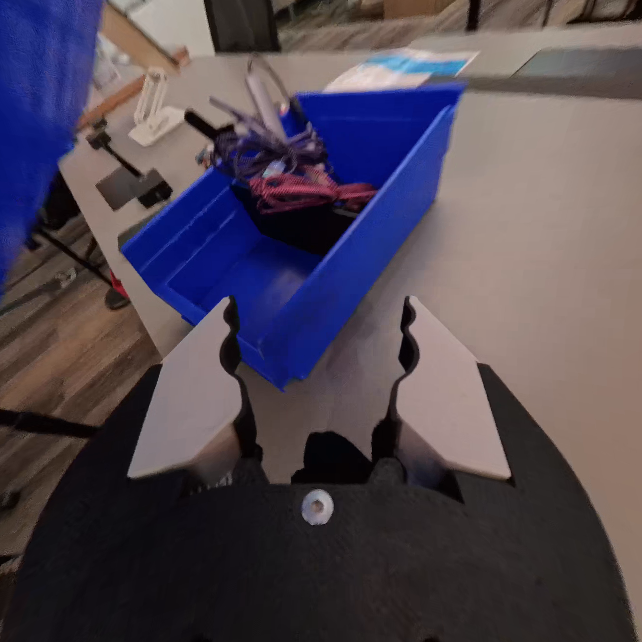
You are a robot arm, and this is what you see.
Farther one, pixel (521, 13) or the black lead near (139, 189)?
pixel (521, 13)
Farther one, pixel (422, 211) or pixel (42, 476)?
pixel (42, 476)
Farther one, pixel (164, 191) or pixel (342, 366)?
pixel (164, 191)
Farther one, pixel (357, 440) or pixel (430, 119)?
pixel (430, 119)
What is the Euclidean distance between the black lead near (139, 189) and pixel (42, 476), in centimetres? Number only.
137.7
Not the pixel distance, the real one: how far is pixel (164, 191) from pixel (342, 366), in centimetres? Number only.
57.0
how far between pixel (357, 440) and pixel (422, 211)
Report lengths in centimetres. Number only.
24.5
